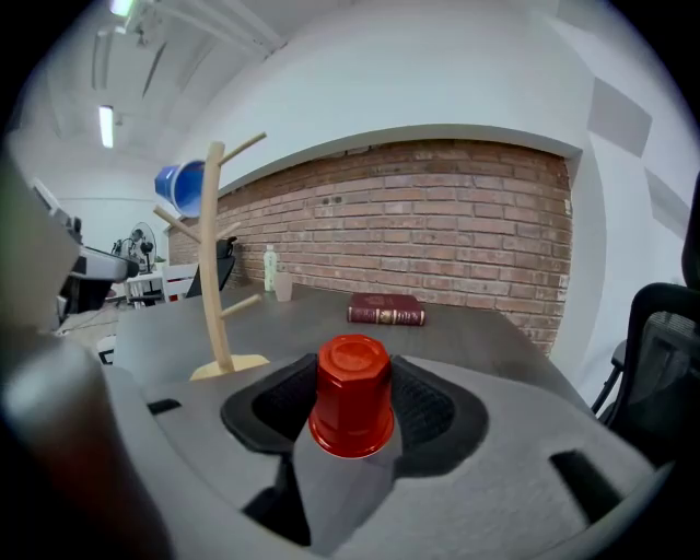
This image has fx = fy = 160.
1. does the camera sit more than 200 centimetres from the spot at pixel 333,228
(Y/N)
N
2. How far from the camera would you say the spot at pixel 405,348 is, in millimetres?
I'd say 335 millimetres.
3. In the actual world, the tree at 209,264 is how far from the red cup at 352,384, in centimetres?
About 19.9 centimetres.
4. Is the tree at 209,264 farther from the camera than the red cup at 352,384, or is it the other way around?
It's the tree.
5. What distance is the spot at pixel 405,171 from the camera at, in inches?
Maybe 24.1 inches.
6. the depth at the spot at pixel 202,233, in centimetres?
Roughly 15.1 centimetres from the viewpoint.
